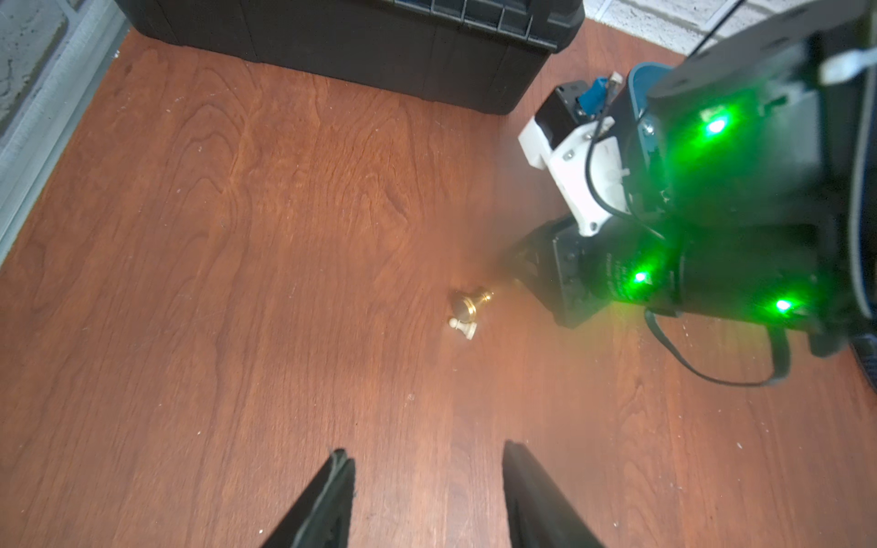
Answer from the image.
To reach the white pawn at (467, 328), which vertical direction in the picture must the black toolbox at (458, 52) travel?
Down.
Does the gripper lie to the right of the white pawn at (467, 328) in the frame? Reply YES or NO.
NO.
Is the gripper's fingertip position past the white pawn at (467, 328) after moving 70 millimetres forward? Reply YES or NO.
NO.
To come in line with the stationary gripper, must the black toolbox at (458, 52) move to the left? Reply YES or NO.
YES.
